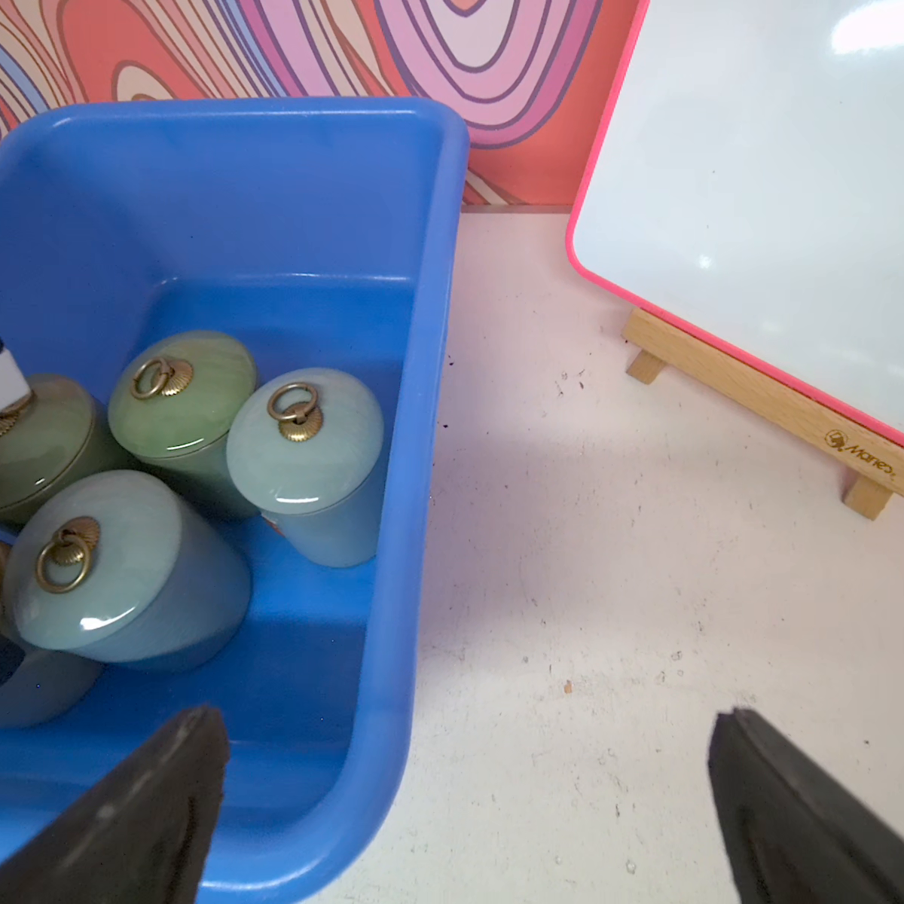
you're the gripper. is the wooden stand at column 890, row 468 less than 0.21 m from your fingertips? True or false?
False
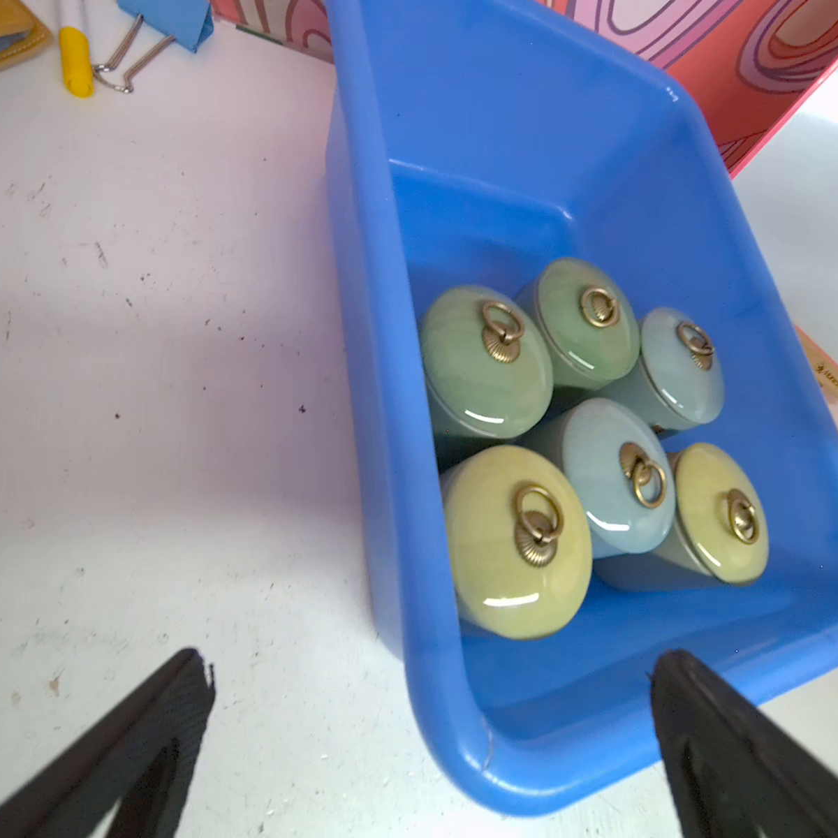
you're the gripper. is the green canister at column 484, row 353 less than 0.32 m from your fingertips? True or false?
True
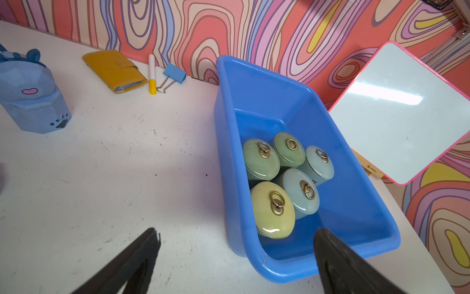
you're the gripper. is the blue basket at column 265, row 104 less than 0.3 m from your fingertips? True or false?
False
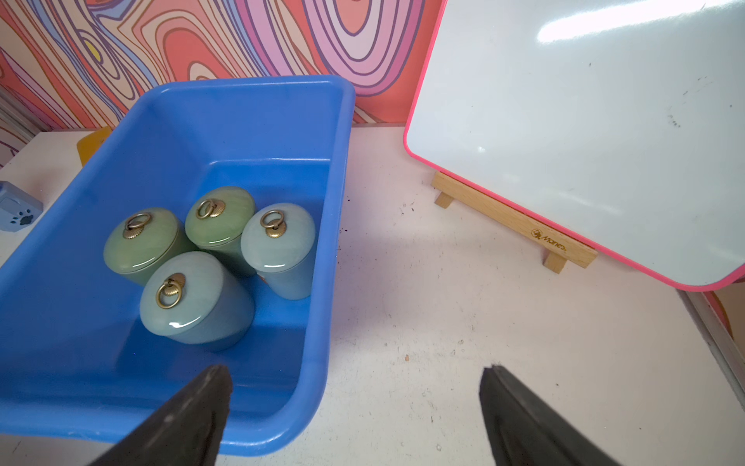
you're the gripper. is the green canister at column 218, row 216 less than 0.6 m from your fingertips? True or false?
True
